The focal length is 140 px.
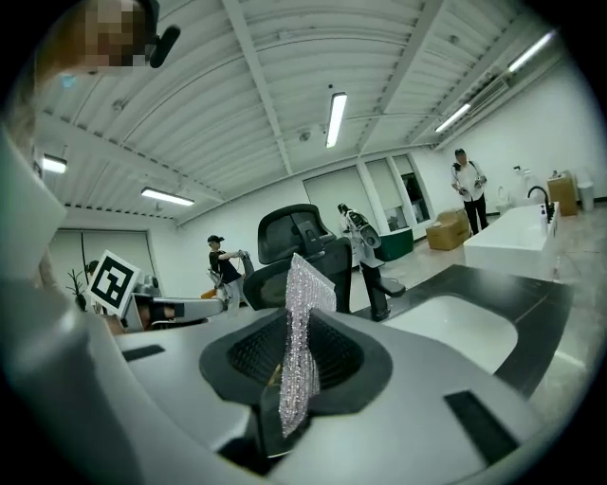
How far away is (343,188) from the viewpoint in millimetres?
3609

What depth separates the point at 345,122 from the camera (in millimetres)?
2218

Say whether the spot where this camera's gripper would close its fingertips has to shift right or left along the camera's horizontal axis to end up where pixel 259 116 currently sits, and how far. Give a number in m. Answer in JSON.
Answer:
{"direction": "left", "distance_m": 0.595}

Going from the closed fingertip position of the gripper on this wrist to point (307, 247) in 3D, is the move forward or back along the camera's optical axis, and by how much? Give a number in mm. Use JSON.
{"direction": "forward", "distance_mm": 367}

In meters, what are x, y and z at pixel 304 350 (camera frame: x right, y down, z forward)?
(0.002, 0.088, 0.096)

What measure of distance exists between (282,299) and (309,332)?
0.442 metres

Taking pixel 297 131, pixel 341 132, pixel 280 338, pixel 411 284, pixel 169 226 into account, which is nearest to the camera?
pixel 280 338

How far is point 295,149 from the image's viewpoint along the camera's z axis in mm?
2688

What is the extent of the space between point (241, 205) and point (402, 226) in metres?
4.532

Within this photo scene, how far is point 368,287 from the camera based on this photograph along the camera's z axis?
40.5cm

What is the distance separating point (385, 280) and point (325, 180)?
145.69 inches

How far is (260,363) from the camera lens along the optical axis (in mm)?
69

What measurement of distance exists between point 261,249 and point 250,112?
2.074 m

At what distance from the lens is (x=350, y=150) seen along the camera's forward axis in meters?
3.279

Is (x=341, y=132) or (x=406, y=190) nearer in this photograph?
(x=341, y=132)

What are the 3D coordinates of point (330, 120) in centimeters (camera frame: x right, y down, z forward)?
(41.4, -173.7, 172.7)

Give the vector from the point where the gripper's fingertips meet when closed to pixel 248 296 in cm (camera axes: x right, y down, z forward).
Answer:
(-17.3, 14.3, 34.1)

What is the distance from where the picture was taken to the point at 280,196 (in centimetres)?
360.3

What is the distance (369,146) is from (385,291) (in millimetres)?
4196

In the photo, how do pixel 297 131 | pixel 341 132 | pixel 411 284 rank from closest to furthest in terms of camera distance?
pixel 411 284 → pixel 297 131 → pixel 341 132

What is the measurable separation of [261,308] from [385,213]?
4.095 m

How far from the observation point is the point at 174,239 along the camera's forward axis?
3.347 meters

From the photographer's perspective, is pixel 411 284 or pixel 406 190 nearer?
pixel 411 284

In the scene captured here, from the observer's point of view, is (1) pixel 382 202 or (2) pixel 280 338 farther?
(1) pixel 382 202

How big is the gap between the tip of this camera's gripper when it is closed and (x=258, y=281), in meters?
0.376

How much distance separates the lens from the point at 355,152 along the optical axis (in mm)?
3275

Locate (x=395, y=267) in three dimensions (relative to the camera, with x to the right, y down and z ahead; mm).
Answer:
(1775, 548, 2438)
